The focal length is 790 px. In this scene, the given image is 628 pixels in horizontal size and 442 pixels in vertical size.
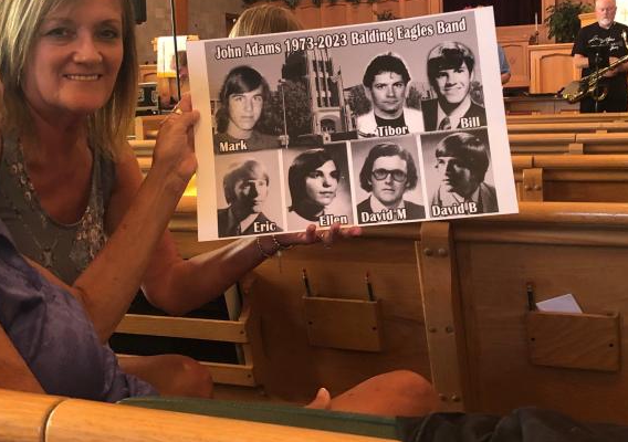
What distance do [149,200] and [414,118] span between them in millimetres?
485

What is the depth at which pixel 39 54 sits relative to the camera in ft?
4.46

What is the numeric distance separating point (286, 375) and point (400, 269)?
0.37 m

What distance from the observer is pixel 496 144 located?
4.22 feet

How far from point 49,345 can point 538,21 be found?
447 inches

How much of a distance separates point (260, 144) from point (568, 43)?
948 centimetres

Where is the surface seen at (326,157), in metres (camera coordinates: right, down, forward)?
(0.02, -0.11, 1.36)

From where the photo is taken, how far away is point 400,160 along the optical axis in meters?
1.33

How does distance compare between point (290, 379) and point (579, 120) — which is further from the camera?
point (579, 120)

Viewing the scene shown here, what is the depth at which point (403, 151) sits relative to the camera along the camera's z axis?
133 cm

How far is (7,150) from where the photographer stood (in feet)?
4.58

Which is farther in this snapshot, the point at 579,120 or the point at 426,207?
the point at 579,120

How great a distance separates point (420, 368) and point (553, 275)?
34cm

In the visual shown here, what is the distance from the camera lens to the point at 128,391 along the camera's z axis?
4.00 ft

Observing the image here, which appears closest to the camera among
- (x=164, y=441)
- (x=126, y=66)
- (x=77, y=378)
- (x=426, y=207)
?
(x=164, y=441)

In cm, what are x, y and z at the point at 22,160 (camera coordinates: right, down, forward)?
(-52, -11, 142)

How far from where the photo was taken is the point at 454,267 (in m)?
1.45

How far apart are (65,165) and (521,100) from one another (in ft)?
23.9

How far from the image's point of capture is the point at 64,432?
0.63 metres

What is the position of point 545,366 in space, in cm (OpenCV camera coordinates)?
(43, 27, 144)

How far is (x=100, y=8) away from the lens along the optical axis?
4.54 feet

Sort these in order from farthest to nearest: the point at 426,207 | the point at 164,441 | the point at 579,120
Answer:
the point at 579,120 → the point at 426,207 → the point at 164,441

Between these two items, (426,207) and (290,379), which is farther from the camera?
(290,379)
